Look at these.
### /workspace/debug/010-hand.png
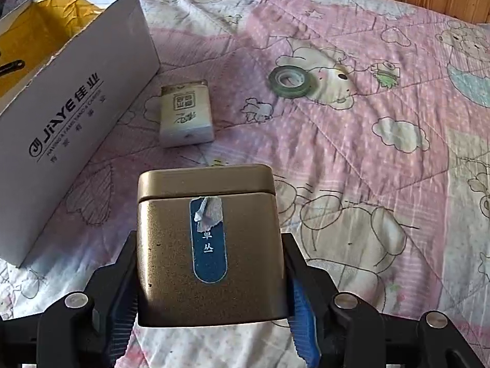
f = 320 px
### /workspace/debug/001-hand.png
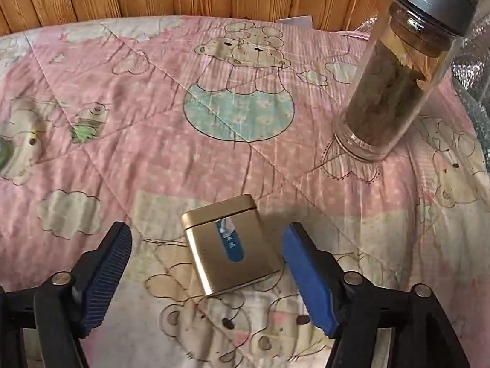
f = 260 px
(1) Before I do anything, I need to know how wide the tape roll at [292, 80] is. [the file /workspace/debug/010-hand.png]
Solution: 56 mm
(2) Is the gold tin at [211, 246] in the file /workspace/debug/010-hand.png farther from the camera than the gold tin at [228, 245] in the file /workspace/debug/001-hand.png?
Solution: nope
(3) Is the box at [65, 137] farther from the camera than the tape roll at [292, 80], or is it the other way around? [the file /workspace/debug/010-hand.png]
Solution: the tape roll
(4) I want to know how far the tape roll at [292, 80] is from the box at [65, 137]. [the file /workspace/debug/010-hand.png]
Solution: 258 mm
